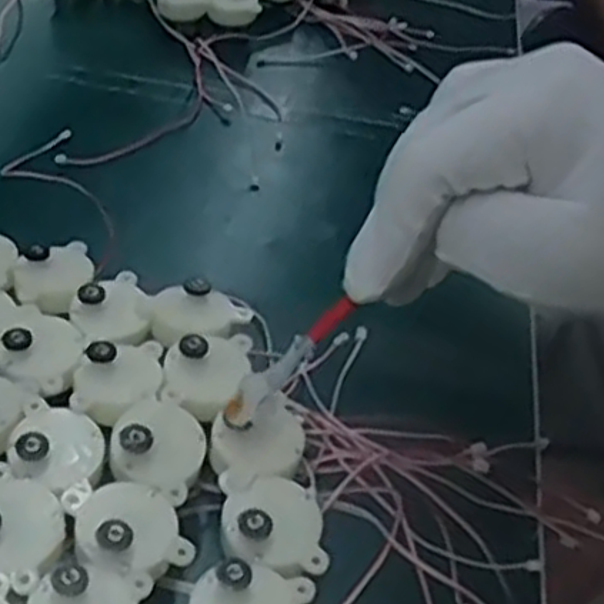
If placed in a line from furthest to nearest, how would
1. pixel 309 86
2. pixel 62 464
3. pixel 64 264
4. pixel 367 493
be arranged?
1. pixel 309 86
2. pixel 64 264
3. pixel 367 493
4. pixel 62 464

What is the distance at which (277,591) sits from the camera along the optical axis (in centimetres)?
29.9

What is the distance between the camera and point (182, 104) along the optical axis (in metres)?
0.543

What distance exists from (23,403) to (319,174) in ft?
0.775

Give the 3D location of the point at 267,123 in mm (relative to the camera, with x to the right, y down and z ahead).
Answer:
(-19, -100, 542)

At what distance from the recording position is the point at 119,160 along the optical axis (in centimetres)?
49.3

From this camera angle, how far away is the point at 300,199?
19.76 inches

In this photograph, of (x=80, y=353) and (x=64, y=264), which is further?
(x=64, y=264)

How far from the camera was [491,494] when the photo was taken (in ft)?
1.186

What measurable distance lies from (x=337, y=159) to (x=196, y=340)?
207 mm

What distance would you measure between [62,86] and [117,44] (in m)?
0.053

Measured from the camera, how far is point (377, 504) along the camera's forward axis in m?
0.353

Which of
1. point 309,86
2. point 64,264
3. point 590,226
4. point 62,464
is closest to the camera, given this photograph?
point 590,226

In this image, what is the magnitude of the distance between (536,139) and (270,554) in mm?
149

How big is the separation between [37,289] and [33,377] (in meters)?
0.048

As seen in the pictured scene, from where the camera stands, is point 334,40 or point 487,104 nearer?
point 487,104

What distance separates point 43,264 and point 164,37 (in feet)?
0.811

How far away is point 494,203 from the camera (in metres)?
0.282

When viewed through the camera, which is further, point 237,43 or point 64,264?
point 237,43

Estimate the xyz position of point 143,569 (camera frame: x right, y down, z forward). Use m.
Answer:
(-0.048, 0.081, 0.298)

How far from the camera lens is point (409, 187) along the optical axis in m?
0.286

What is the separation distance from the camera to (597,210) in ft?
0.880

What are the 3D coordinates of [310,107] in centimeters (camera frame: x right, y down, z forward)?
(0.5, -11.2, 56.0)
